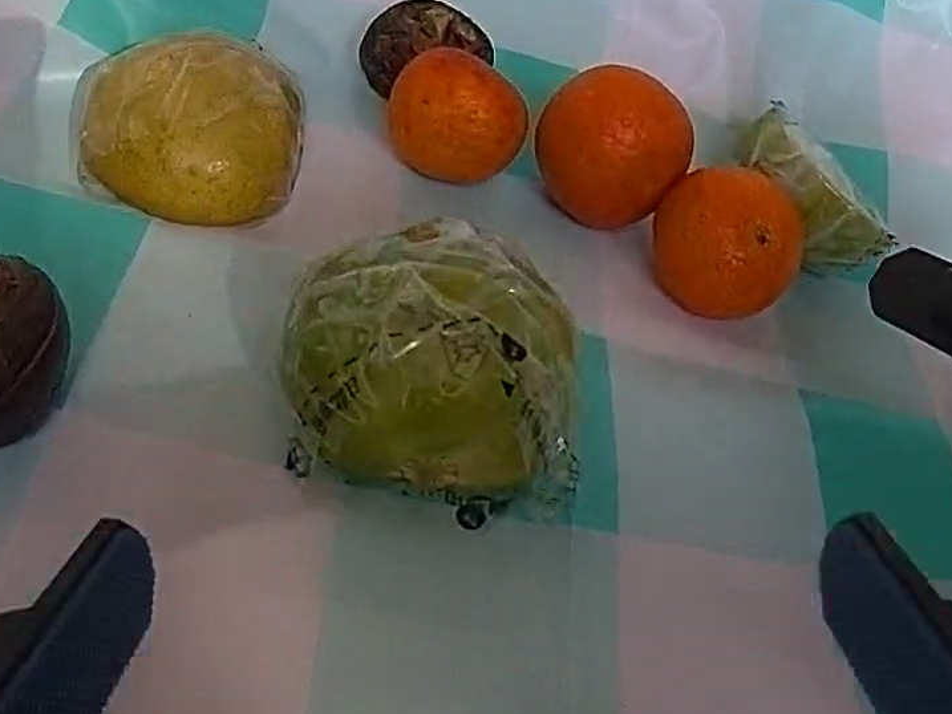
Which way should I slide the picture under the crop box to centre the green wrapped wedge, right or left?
left
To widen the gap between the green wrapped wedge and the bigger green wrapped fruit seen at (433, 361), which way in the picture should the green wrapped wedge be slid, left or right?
right
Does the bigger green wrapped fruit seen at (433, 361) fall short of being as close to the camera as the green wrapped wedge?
no
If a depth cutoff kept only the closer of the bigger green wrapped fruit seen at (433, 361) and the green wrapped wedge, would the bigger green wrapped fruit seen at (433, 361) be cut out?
no
